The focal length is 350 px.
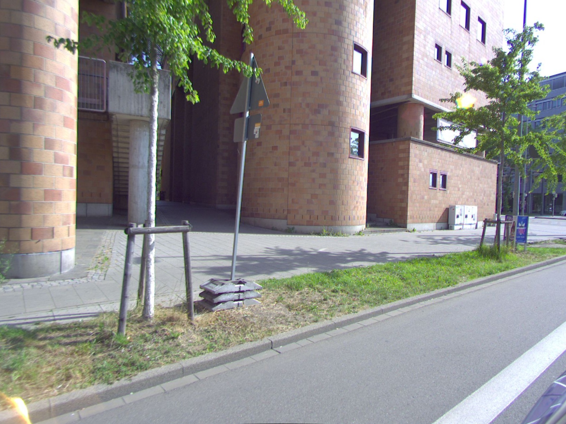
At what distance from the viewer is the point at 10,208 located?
212 inches

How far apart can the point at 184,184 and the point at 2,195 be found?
26.1 m

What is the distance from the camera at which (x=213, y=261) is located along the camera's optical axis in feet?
23.8

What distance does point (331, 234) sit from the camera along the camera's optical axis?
1375 centimetres

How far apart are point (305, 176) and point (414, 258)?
235 inches

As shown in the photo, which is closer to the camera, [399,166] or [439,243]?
[439,243]

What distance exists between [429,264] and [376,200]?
10.7 metres

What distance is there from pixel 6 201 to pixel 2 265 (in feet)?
3.12

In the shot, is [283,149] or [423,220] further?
[423,220]

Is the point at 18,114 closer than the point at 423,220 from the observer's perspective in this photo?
Yes

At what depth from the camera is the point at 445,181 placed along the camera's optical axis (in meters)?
20.0

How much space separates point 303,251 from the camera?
9.22 m

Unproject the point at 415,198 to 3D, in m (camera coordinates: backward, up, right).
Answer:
(-17.62, 0.66, 6.64)

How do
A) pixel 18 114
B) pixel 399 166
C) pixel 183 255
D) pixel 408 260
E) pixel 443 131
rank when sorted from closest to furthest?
pixel 18 114 → pixel 183 255 → pixel 408 260 → pixel 399 166 → pixel 443 131

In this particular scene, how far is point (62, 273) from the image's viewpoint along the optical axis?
5791 millimetres

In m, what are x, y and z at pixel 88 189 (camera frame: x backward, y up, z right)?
(-13.31, 0.81, -7.36)

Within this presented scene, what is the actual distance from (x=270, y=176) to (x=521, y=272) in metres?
8.77

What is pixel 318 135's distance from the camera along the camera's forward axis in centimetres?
1358

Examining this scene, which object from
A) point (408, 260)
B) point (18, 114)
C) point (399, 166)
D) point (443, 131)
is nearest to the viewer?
point (18, 114)

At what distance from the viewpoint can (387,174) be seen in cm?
1816

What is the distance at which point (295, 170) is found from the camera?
13635 mm

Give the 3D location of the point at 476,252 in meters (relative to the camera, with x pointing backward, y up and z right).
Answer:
(-10.36, -1.14, 5.71)

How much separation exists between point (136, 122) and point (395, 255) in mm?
8889
